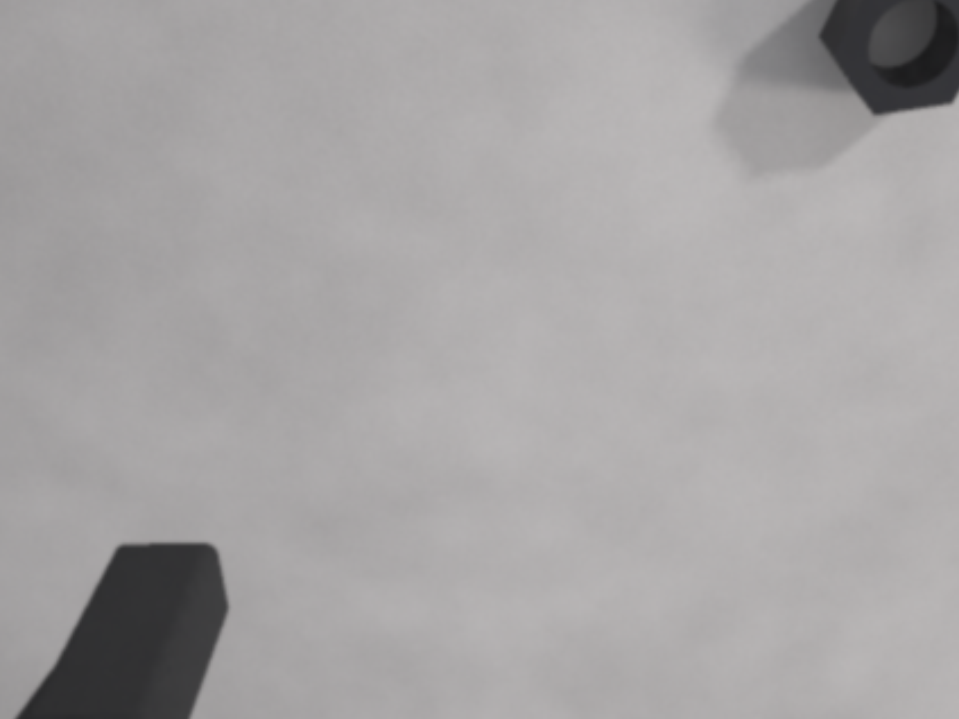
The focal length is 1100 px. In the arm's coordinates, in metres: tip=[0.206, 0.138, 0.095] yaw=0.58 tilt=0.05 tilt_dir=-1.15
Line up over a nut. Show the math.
Nut: pixel (939, 55)
Where the gripper would land: (591, 127)
Gap right in the image ≈ 0.066 m
Gap up in the image ≈ 0.017 m
Image right, in the arm's axes = (cos(yaw), sin(yaw)) = (cos(0.58), sin(0.58)) = (0.836, 0.548)
Image up, in the arm's axes = (-sin(yaw), cos(yaw)) = (-0.548, 0.836)
Move = gap right · image right + gap up · image up = 0.066 · (0.836, 0.548) + 0.017 · (-0.548, 0.836) = (0.046, 0.050) m
New position = tip + move = (0.206, 0.138) + (0.046, 0.050) = (0.252, 0.188) m
Length of the move = √(0.046² + 0.050²) = 0.068 m
Lined up already (within 0.02 m)? 0.068 ≥ 0.02, so no
